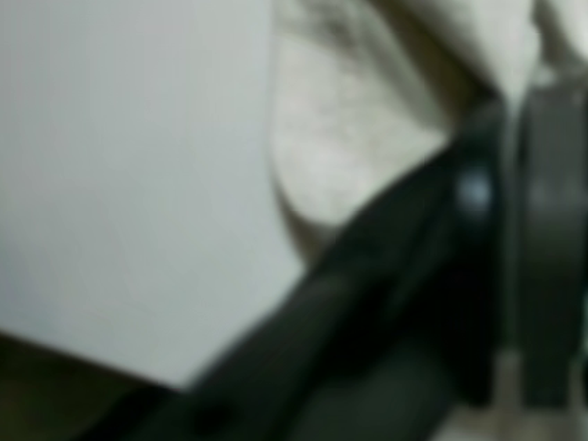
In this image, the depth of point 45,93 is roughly 13.9 centimeters.
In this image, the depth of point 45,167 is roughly 14.3 centimeters.
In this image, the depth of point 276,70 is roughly 11.9 centimeters.
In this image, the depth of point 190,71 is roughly 12.7 centimeters.
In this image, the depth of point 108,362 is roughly 14.8 centimeters.
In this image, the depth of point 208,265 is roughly 13.5 centimeters.
